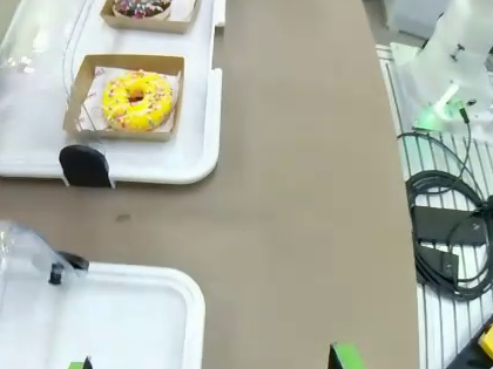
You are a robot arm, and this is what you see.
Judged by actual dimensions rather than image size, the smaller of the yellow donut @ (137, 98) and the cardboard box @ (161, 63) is the yellow donut.
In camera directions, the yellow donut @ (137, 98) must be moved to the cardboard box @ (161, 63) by 0.03 metres to the right, 0.06 metres up and 0.02 metres forward.
